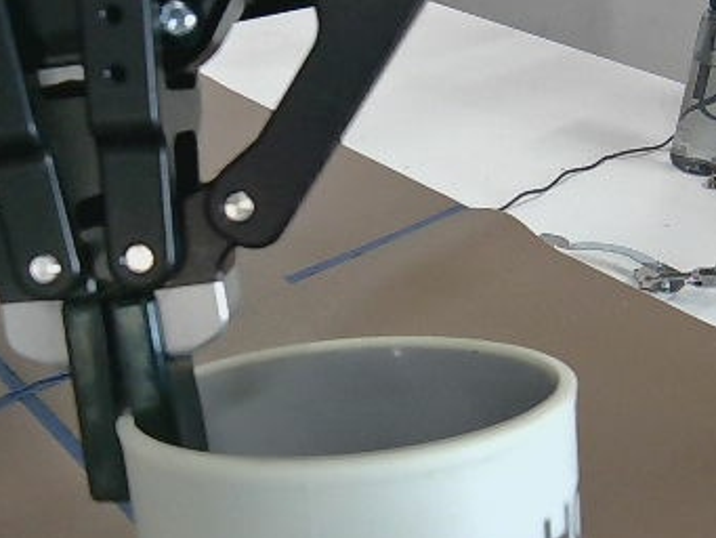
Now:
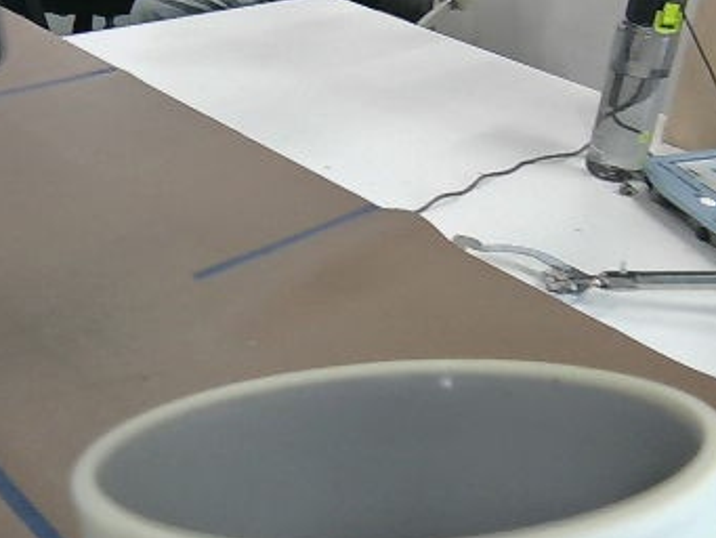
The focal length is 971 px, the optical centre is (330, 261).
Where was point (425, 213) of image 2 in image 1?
[509, 211]
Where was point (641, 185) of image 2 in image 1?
out of view
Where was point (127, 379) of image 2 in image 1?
hidden
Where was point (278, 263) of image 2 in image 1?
[369, 266]
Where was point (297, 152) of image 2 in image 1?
[375, 153]
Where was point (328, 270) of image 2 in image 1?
[420, 272]
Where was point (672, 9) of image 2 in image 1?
out of view
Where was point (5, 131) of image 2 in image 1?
hidden
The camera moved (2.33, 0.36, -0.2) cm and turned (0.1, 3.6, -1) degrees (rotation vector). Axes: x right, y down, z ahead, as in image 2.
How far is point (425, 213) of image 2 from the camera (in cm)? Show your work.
In image 1: (509, 211)
Lens distortion: small
Without the rotation = (509, 211) rotated by (-0.1, -3.6, 1) degrees = (447, 216)
Parallax in x = 447 - 425 = 22 px
Pixels from centre = 447 - 330 = 117 px
Depth = (focal length × move right - pixels from centre × move ahead) / parallax = (971 × 2.33 - 117 × (-0.2)) / 22 = (2262.43 - (-23.4)) / 22 = 2285.83 / 22 = 103.9 cm
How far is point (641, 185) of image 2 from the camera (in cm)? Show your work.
In image 1: out of view, so can't triangulate
Depth by eye ≈ 114.2 cm
